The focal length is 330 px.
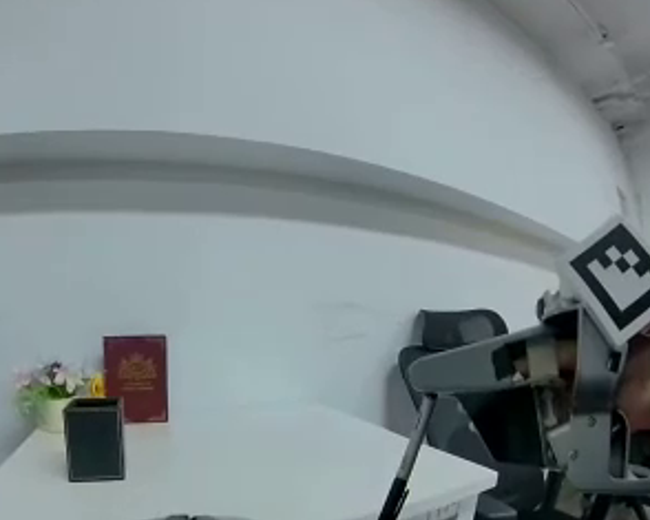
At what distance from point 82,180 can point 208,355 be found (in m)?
0.613

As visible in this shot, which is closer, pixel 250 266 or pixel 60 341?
pixel 60 341

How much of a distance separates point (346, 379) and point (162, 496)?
81.8 cm

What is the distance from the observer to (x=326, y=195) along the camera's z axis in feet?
3.901

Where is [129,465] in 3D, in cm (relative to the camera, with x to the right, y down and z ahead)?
(-29.5, 32.5, 39.7)

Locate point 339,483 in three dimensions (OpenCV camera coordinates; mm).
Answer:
(42, 315, 432)

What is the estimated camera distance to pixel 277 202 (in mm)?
1080

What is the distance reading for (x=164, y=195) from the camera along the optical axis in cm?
88.9

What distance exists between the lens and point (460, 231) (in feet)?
5.125

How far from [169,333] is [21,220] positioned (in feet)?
1.709

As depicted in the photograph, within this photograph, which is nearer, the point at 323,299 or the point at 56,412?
the point at 56,412

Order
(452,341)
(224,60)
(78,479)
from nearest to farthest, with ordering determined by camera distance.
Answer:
(78,479) → (224,60) → (452,341)

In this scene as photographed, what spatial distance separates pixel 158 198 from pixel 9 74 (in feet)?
1.731

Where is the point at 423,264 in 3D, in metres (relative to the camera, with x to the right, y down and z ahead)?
(0.377, 0.010, 1.382)

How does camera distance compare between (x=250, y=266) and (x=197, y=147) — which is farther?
(x=250, y=266)

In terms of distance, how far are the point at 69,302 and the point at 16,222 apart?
274mm

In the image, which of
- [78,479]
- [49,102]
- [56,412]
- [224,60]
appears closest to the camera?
[78,479]

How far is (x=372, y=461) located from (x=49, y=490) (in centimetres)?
52.7

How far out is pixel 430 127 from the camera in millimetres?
1331

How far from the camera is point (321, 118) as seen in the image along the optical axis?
104.4cm

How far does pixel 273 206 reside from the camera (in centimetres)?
106.8

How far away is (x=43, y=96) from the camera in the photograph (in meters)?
0.627

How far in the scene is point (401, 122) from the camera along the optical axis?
124.1 cm
